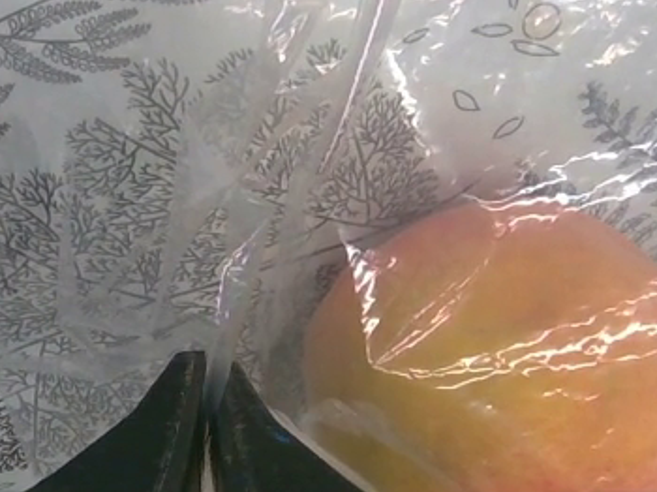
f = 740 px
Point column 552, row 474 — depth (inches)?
Around 5.5 inches.
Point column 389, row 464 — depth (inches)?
Around 5.9 inches.
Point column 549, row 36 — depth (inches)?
Around 5.9 inches.
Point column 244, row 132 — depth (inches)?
Around 5.6 inches.
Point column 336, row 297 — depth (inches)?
Around 6.4 inches.
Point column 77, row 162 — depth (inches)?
Around 5.4 inches.
